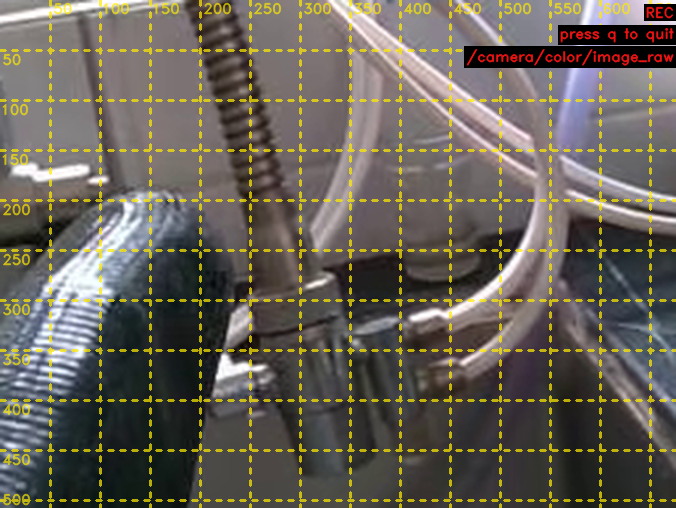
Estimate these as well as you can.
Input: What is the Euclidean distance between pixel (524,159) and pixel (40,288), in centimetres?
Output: 31.2 centimeters
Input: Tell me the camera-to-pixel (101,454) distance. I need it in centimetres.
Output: 6.8 centimeters
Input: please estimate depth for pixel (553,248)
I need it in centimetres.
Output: 30.4 centimeters
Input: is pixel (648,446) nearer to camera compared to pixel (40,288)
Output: nope
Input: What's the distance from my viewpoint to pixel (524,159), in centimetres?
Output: 37.3 centimeters
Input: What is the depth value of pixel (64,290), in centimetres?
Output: 7.5 centimeters
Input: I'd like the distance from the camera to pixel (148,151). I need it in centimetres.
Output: 42.5 centimeters
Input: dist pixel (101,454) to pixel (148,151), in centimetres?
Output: 36.6 centimeters
